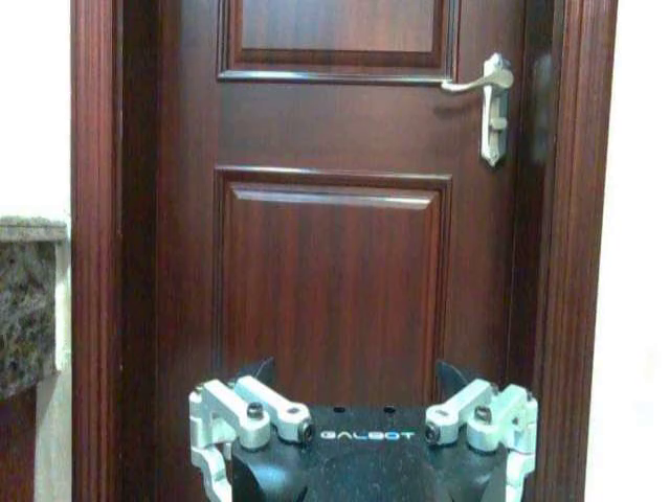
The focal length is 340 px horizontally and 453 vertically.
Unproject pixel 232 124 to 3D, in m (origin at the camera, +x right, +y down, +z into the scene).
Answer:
(-0.209, -0.187, 0.651)

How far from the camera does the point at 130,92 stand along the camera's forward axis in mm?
581

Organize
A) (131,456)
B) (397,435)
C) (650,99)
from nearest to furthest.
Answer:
(397,435)
(650,99)
(131,456)

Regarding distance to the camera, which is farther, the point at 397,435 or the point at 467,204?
the point at 467,204

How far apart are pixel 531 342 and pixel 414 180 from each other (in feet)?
0.929

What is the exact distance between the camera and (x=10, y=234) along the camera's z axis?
463mm

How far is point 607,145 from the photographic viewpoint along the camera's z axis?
512 millimetres

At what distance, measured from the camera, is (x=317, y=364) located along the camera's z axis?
65.4cm

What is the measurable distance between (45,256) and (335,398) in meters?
0.520

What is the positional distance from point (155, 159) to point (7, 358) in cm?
32.3

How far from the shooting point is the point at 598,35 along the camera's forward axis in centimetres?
49.1

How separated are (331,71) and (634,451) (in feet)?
2.248

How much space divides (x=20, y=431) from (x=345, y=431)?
70.4 cm

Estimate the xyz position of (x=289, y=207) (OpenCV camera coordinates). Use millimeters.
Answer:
(-99, -67, 649)

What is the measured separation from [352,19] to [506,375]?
56.8cm

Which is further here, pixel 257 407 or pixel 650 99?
pixel 650 99

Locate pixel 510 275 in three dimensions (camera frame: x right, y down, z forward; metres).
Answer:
(0.307, 0.029, 0.614)

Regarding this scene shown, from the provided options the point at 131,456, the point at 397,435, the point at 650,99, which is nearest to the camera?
the point at 397,435

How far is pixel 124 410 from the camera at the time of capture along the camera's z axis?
1.944ft

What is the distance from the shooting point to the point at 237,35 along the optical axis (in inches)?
25.46

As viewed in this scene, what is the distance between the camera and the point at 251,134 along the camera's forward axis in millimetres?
650

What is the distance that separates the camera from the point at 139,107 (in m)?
0.604

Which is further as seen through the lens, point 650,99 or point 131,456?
point 131,456
